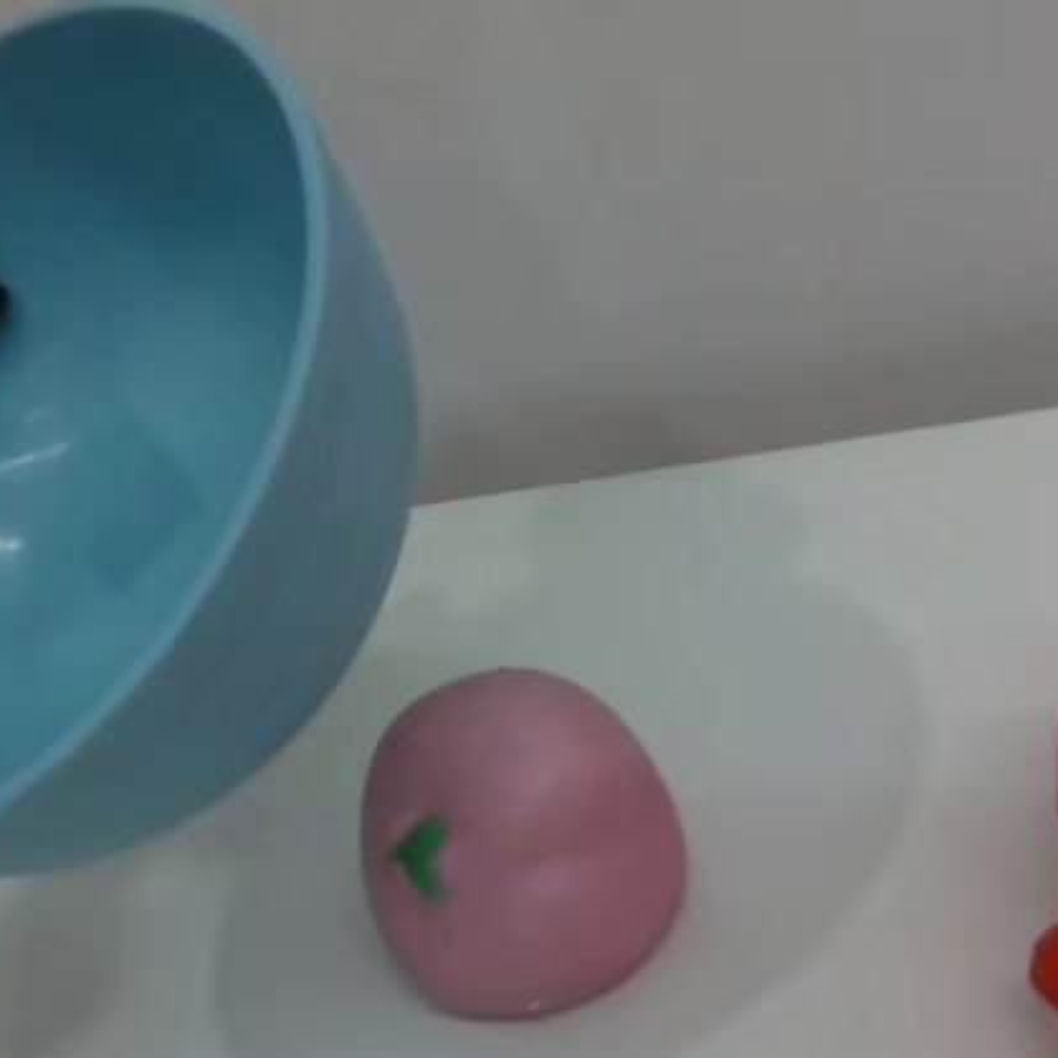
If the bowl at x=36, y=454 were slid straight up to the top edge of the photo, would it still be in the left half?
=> yes
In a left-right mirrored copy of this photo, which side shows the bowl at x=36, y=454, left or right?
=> right
